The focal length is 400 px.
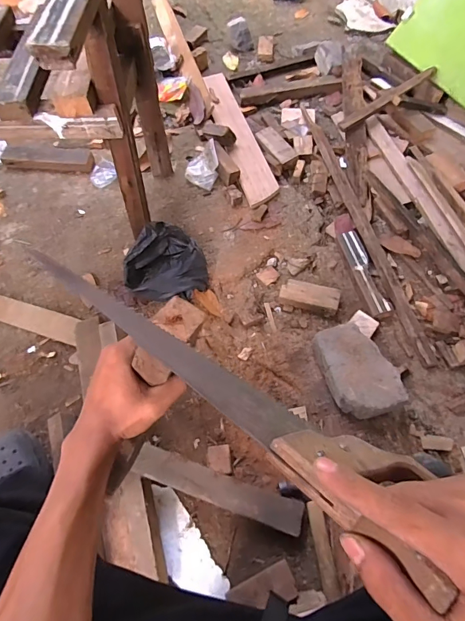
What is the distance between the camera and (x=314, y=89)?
1322 mm

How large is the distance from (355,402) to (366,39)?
142.8 centimetres

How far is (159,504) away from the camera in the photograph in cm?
81.4

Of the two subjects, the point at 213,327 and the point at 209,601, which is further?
the point at 213,327

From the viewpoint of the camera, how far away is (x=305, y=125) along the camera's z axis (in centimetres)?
122.4

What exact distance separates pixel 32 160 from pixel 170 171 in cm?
43.2

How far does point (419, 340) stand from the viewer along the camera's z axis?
91.1cm

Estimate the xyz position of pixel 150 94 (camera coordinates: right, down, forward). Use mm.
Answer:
(-206, -542, 964)

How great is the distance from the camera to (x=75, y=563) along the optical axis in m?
0.32

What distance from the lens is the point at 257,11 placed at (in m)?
1.60

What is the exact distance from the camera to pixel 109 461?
0.37 m

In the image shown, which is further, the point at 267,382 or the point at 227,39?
the point at 227,39

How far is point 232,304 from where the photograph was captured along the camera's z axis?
3.292 feet

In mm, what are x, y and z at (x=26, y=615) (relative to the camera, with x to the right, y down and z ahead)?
(-144, 212, 287)

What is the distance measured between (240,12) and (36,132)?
132.7 cm

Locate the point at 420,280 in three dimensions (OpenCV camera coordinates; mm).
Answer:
(479, -79, 1005)

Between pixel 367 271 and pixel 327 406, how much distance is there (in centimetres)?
34.7

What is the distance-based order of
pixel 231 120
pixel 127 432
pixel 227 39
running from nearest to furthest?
pixel 127 432 → pixel 231 120 → pixel 227 39

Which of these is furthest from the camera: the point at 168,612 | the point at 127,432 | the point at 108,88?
the point at 108,88

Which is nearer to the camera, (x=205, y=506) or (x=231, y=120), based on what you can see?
(x=205, y=506)

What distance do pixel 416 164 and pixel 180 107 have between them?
2.591 feet

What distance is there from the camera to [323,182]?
115.8 cm

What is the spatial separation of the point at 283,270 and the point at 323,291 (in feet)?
0.45
